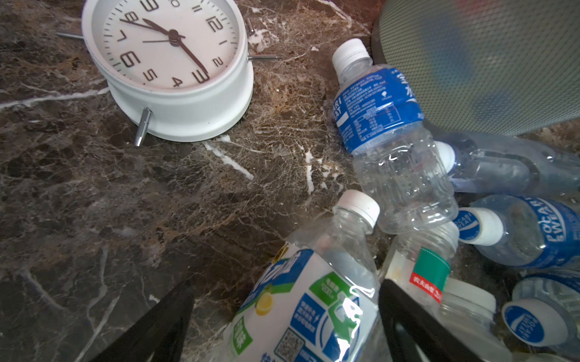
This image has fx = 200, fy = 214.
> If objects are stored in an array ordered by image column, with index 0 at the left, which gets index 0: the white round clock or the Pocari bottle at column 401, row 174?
the white round clock
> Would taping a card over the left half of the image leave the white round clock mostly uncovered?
no
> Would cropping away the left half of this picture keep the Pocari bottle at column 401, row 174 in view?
yes
